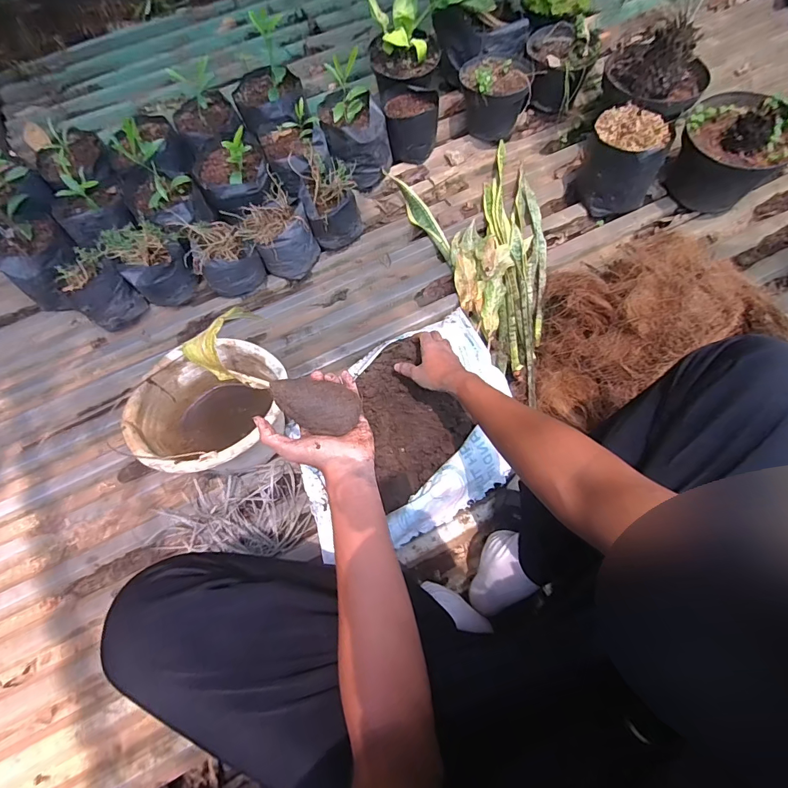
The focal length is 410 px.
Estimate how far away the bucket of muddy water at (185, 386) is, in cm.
71.4
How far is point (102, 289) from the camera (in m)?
0.819
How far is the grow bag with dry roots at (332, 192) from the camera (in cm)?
92.8
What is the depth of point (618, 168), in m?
0.850
